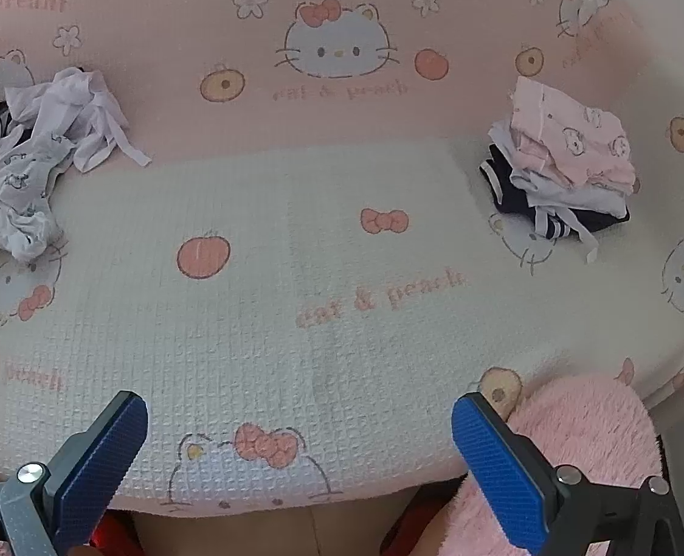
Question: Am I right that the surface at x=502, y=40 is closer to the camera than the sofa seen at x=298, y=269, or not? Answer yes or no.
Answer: no

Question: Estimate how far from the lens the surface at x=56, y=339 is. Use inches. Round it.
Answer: I'd say 12 in.

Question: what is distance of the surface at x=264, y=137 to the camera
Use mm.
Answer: Maybe 507 mm.

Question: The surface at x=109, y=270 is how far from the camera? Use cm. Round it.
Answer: The camera is 36 cm from the surface at x=109, y=270.

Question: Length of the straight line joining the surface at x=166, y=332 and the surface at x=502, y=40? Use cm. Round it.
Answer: They're about 75 cm apart.

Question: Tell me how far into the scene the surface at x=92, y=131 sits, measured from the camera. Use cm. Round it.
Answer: 45 cm or so.

